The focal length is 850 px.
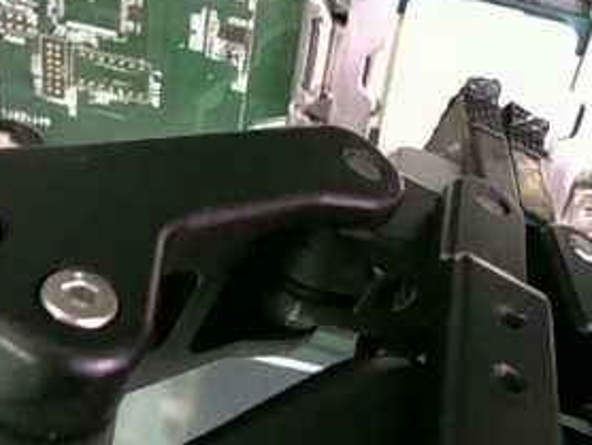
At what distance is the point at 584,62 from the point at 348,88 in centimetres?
5.4

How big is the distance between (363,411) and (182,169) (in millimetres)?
34

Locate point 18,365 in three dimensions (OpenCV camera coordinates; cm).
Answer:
(-2.1, 1.1, 7.0)

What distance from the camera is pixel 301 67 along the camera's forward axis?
0.651ft

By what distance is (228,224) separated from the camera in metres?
0.094

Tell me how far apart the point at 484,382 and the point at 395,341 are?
2.6 centimetres

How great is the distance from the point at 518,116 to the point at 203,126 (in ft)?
0.304

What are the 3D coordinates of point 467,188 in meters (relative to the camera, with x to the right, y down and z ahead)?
(0.024, -0.005, 0.118)

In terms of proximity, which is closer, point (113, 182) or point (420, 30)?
point (113, 182)

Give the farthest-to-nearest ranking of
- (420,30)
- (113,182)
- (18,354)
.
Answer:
1. (420,30)
2. (113,182)
3. (18,354)

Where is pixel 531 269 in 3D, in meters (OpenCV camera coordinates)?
(0.034, 0.007, 0.117)

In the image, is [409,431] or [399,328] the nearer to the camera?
[409,431]

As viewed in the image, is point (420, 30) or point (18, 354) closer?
point (18, 354)

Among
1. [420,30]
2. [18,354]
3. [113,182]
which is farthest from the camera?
[420,30]

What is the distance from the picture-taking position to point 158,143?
99 millimetres

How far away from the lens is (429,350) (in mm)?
88

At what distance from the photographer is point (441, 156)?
147 mm

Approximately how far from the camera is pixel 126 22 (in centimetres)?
20.8

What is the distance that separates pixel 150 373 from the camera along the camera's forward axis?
0.095 m

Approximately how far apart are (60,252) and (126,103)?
0.478 ft

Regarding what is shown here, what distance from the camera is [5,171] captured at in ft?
0.281

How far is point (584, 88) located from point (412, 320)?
0.105m

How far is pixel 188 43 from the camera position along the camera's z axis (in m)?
0.207
